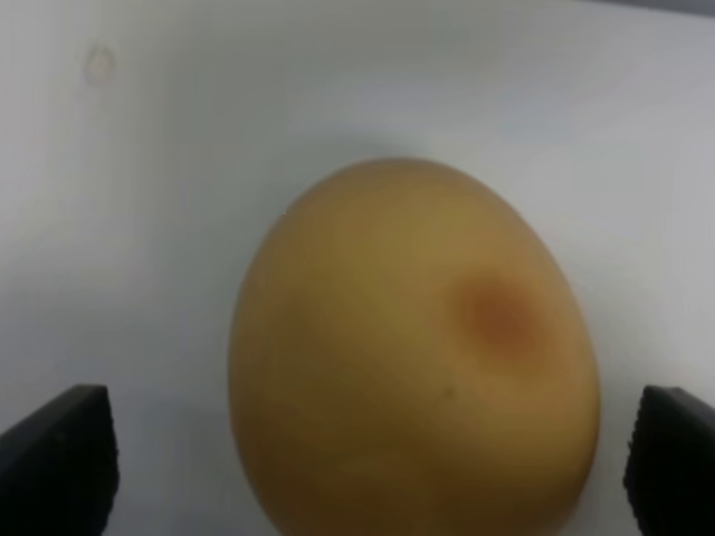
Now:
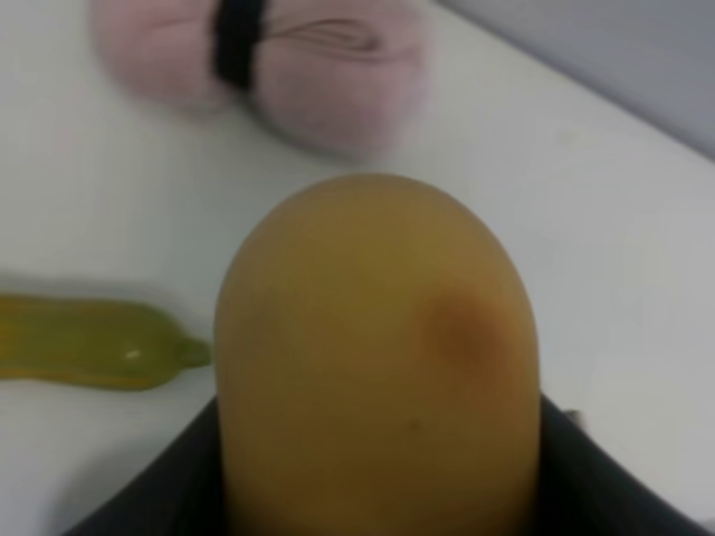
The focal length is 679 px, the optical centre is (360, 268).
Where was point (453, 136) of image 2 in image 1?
out of view
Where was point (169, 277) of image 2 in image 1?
out of view
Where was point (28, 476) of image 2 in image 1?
out of view
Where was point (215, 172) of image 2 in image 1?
out of view
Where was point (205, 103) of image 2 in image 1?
out of view
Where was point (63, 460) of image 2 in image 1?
out of view
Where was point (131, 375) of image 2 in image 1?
out of view
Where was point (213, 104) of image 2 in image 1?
out of view
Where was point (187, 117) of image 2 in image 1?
out of view
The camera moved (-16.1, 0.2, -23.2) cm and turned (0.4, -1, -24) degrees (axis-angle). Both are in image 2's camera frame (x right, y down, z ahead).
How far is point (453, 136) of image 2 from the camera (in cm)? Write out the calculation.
In image 1: out of view, so can't triangulate
Estimated depth ≈ 40.9 cm
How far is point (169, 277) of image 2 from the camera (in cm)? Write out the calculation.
In image 1: out of view, so can't triangulate
Estimated depth ≈ 38.9 cm
